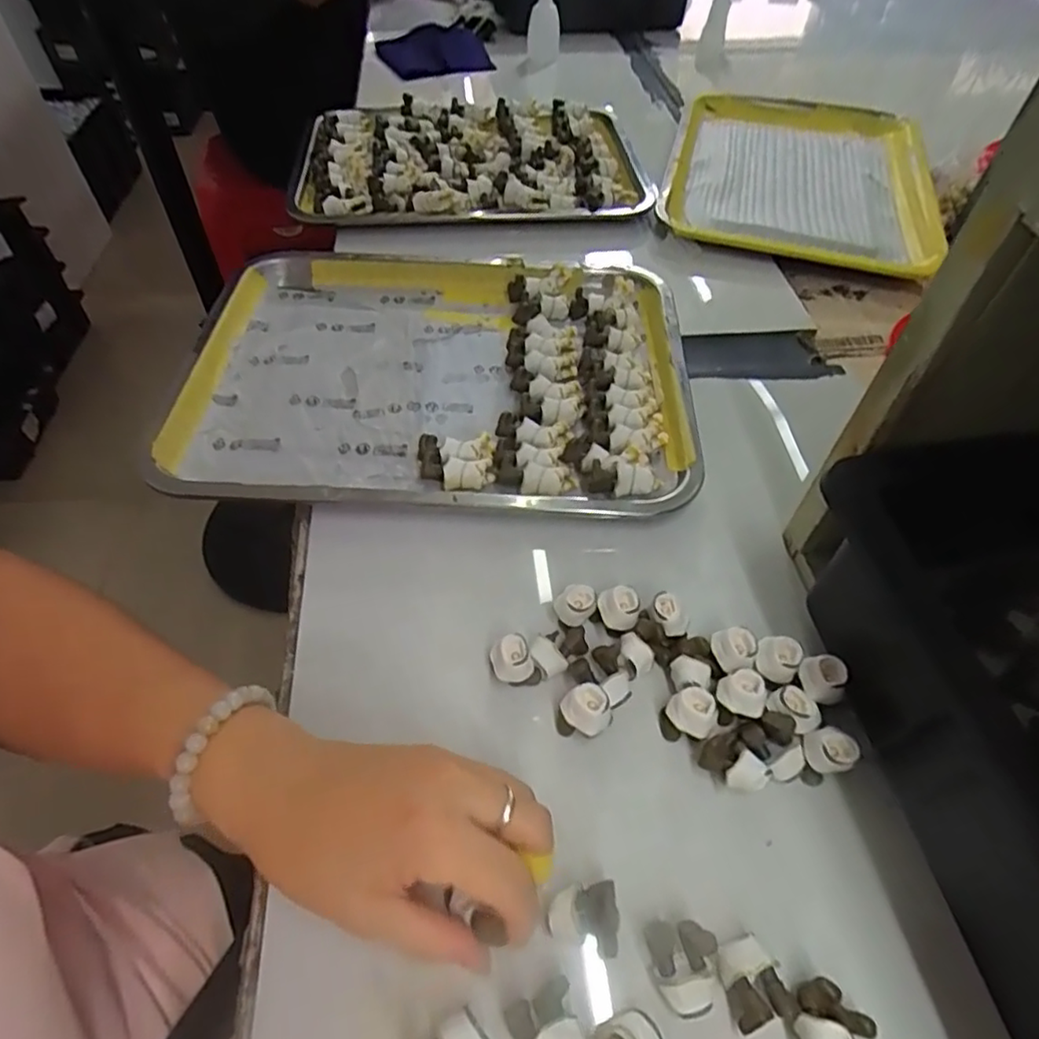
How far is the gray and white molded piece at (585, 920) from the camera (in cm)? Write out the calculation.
Edges: (606, 879), (606, 958)
Physical size ≈ 3.2 cm
Size in pixels = 958 − 879 = 79 px
Focal length ≈ 630 px
Depth = focal length × physical size / size in pixels = 630 × 3.2 / 79 = 25.5 cm
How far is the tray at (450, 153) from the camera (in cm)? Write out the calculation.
Edges: (292, 185), (652, 185)
Physical size ≈ 37.8 cm
Size in pixels = 652 − 292 = 360 px
Depth = focal length × physical size / size in pixels = 630 × 37.8 / 360 = 66.2 cm
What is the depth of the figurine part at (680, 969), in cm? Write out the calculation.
Edges: (682, 919), (682, 1018)
Physical size ≈ 3.8 cm
Size in pixels = 1018 − 919 = 99 px
Depth = focal length × physical size / size in pixels = 630 × 3.8 / 99 = 24.2 cm
